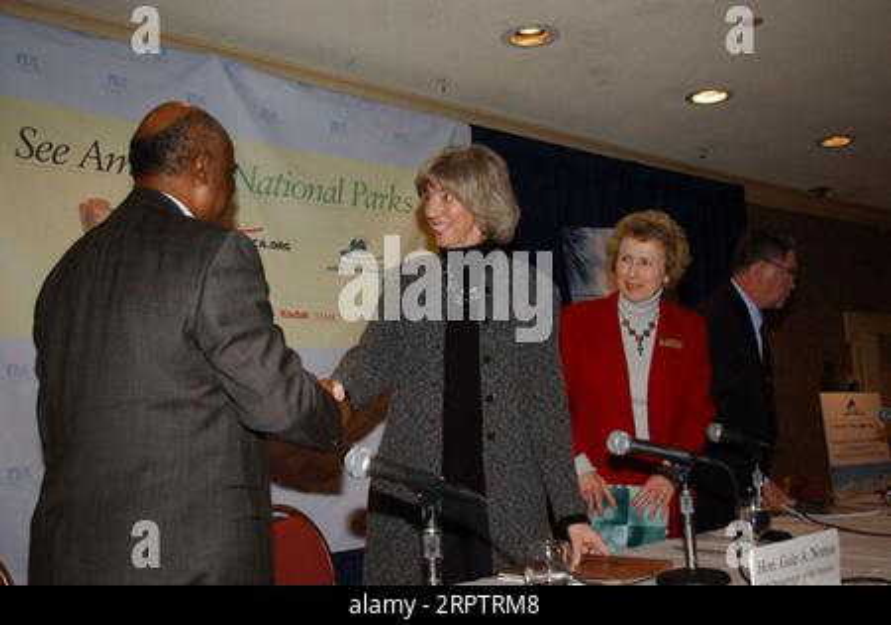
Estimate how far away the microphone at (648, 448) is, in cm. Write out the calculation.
Edge pixels: (605, 443), (700, 456)
Actual span parallel to the image plane ~ 18.2 cm
Span in pixels = sqrt((700 - 605)**2 + (456 - 443)**2) = 96 px
Focal length ~ 840 px
Depth = focal length * actual span / span in pixels = 840 * 18.2 / 96 = 159.2 cm
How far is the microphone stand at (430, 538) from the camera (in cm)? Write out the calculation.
Edge pixels: (430, 493), (433, 585)
Actual span parallel to the image plane ~ 14.5 cm
Span in pixels = sqrt((433 - 430)**2 + (585 - 493)**2) = 92 px
Depth = focal length * actual span / span in pixels = 840 * 14.5 / 92 = 132.4 cm
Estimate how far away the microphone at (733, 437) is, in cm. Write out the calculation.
Edge pixels: (706, 435), (770, 443)
Actual span parallel to the image plane ~ 14.2 cm
Span in pixels = sqrt((770 - 706)**2 + (443 - 435)**2) = 64 px
Depth = focal length * actual span / span in pixels = 840 * 14.2 / 64 = 186.4 cm
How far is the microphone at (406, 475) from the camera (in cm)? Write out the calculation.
Edge pixels: (344, 458), (485, 499)
Actual span parallel to the image plane ~ 21.5 cm
Span in pixels = sqrt((485 - 344)**2 + (499 - 458)**2) = 147 px
Depth = focal length * actual span / span in pixels = 840 * 21.5 / 147 = 122.9 cm
